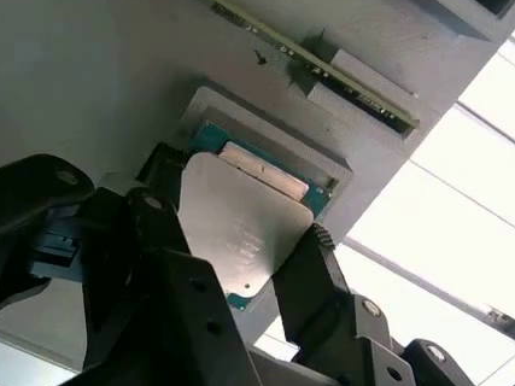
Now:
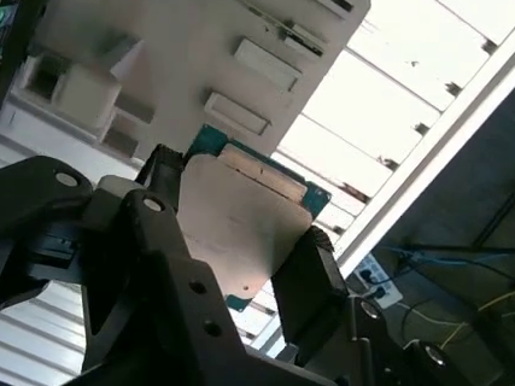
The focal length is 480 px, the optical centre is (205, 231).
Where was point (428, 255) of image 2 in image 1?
hidden
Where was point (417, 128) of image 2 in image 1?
out of view
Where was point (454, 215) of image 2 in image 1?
hidden
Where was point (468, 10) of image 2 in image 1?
out of view
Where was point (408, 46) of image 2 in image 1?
out of view
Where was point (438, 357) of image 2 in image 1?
on the gripper
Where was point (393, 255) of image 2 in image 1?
hidden
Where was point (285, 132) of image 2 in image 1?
hidden
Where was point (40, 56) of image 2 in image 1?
out of view
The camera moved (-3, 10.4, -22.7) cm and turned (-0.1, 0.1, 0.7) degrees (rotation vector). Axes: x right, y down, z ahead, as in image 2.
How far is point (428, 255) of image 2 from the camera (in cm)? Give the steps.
In image 1: hidden, so can't triangulate
Estimated depth ≈ 139.0 cm
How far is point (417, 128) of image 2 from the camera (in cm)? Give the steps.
In image 1: out of view, so can't triangulate
Estimated depth ≈ 42.0 cm
